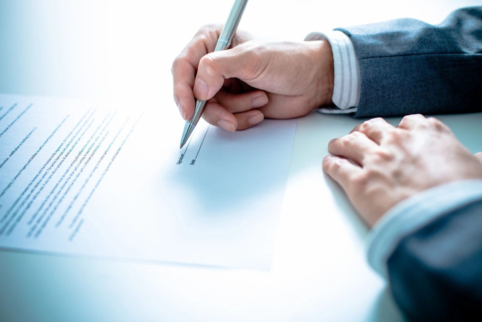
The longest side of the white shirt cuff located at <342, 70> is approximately 7.4 centimetres.
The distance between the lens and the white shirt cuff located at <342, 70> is 51.2 centimetres.
